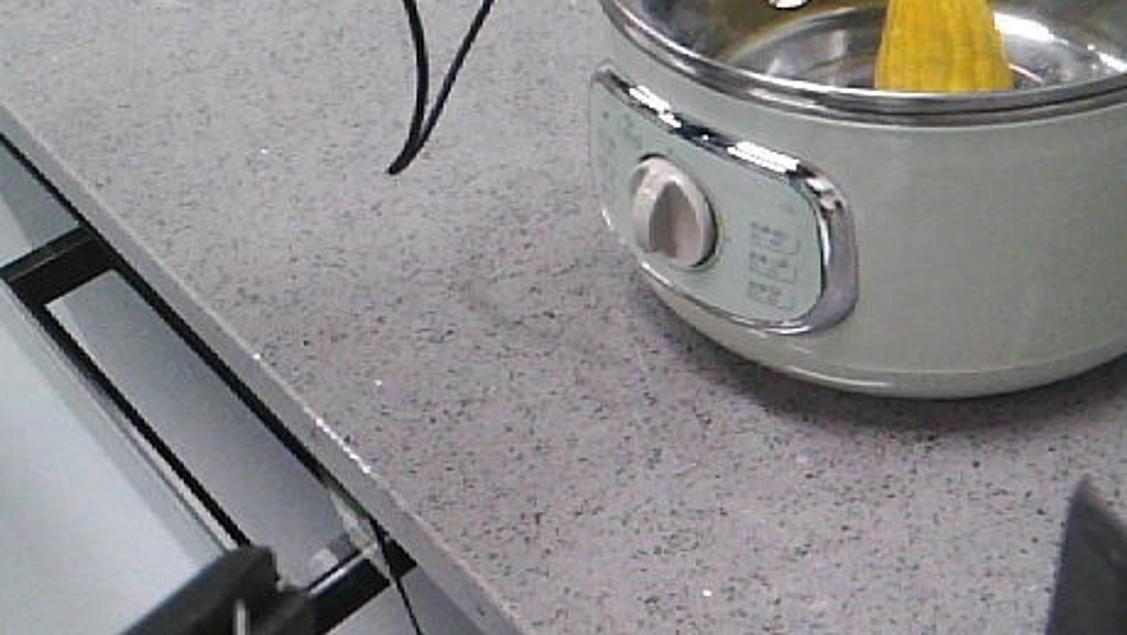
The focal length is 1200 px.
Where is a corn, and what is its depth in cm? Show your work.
Position in the image: (942, 42)
Edges: (885, 23), (993, 23)
Size in pixels = 993 - 885 = 108 px
True size ~ 4.1 cm
Depth = focal length * true size / size in pixels = 1200 * 4.1 / 108 = 45.6 cm
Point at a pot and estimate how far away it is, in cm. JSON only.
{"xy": [910, 243], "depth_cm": 36.5}
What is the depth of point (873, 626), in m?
0.376
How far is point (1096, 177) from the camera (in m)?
0.353
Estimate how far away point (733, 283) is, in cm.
39.5
